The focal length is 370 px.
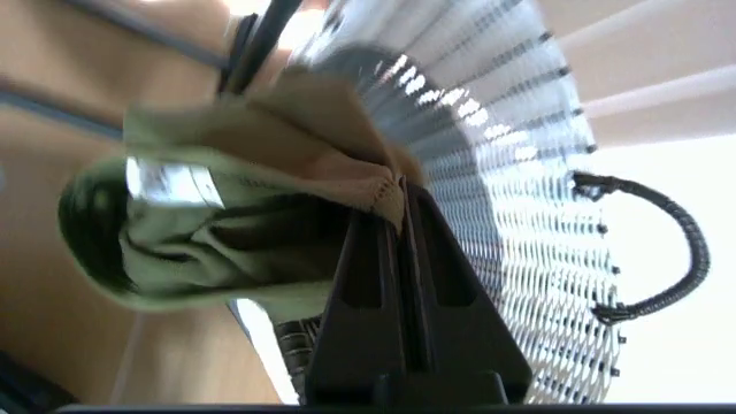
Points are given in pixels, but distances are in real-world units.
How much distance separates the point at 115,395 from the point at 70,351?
89mm

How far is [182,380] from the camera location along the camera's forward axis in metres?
0.574

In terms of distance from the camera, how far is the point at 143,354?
542mm

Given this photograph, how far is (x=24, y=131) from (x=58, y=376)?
317mm

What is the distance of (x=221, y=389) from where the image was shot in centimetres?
60.7

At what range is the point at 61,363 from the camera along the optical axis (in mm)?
486

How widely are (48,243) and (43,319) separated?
100 mm

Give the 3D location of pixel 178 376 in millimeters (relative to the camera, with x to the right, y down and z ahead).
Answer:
(-291, 262, 571)

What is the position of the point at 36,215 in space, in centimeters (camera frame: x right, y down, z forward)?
(-41.6, 1.1, 46.3)

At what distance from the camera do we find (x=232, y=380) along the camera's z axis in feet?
2.019

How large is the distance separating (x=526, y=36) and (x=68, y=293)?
622 mm

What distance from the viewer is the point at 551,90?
344 mm

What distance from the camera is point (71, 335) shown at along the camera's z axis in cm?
49.3

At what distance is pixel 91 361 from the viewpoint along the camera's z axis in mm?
505

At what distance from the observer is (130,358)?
0.534m

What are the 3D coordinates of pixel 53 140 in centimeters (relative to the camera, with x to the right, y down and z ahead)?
(-39.5, -8.3, 46.3)
